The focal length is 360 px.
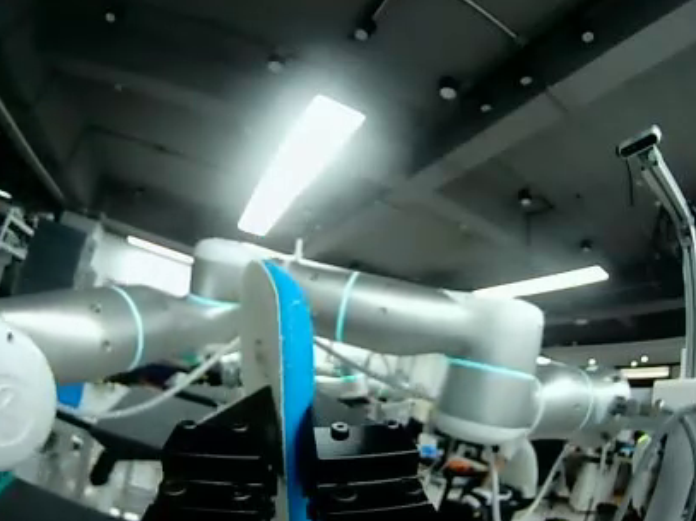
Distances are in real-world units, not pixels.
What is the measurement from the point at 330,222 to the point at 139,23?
246.0 cm

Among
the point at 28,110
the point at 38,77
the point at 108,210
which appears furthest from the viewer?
the point at 108,210

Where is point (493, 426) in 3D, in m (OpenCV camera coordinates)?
(0.183, 0.196, 0.381)

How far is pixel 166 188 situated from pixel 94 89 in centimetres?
140.9

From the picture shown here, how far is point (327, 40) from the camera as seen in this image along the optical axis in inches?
68.34

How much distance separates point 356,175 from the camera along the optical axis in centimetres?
283.3

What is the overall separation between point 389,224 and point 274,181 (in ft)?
4.58

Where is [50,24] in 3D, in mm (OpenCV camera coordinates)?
(-2011, -1734, 1478)

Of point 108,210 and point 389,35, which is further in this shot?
point 108,210

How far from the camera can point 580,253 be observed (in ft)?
10.10

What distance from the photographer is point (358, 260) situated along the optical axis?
14.451 feet

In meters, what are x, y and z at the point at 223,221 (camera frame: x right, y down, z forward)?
(-1.374, -0.442, 3.827)

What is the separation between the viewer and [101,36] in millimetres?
1677

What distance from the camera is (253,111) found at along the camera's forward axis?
233.2 cm

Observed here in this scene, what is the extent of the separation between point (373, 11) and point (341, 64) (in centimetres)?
43.0

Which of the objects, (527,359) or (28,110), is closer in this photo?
(527,359)

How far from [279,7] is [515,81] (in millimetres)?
1287

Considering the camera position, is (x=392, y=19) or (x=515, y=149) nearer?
(x=392, y=19)

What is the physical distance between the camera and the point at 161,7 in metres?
1.52

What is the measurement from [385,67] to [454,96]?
43.0 cm

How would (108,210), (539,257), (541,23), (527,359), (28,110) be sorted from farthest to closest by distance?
1. (108,210)
2. (539,257)
3. (28,110)
4. (541,23)
5. (527,359)

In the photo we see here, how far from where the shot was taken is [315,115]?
5.682ft

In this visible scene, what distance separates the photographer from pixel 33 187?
10.334 ft
